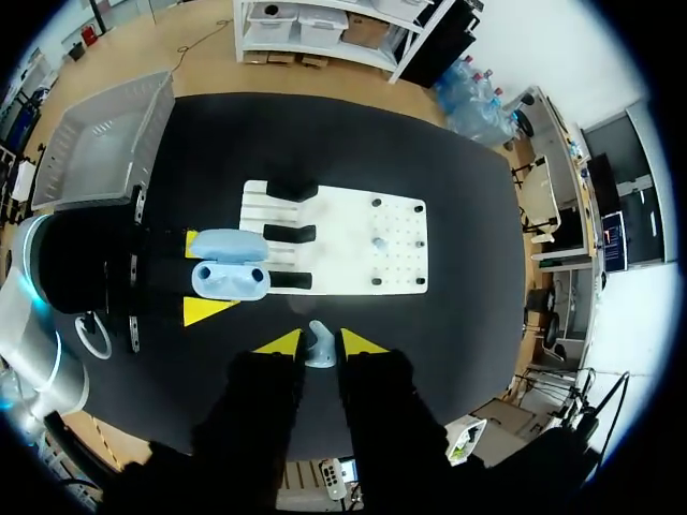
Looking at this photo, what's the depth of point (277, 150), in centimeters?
approximately 32cm
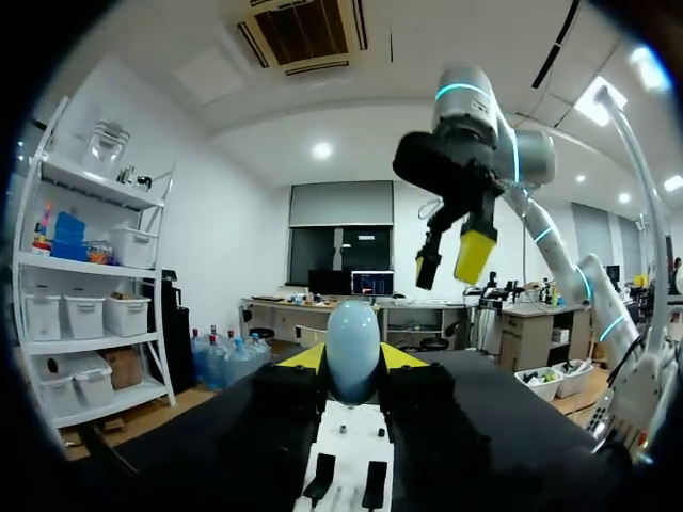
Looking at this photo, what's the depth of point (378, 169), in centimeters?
approximately 284cm
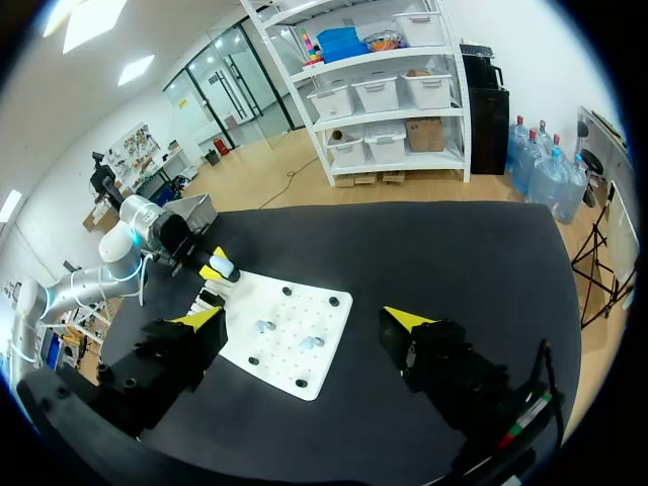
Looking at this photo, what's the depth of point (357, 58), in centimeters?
approximately 92cm
